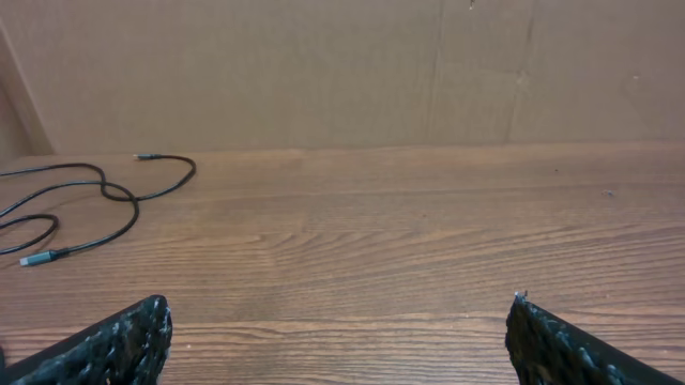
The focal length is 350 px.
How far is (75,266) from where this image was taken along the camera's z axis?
1.184 feet

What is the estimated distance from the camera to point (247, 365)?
0.263 meters

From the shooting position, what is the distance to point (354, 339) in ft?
0.922

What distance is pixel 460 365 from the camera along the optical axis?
26.0 cm

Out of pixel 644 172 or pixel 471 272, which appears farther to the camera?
pixel 644 172

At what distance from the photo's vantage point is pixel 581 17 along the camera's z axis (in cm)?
53.4

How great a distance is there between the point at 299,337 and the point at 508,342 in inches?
8.66

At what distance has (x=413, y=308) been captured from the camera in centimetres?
30.7

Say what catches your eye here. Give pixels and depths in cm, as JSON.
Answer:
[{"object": "brown cardboard wall", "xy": [320, 64], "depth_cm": 56.0}]

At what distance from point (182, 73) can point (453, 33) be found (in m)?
0.437

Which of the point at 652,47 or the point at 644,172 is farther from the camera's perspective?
the point at 652,47

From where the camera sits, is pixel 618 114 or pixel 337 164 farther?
pixel 618 114

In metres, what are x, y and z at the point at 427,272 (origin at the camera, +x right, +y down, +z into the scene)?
(0.084, 0.079, 0.347)

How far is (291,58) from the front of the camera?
553 millimetres

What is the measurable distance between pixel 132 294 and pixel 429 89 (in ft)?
1.664

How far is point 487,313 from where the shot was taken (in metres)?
0.301

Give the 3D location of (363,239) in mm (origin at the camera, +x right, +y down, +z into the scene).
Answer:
(22, 52, 396)

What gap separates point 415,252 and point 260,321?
0.172 meters
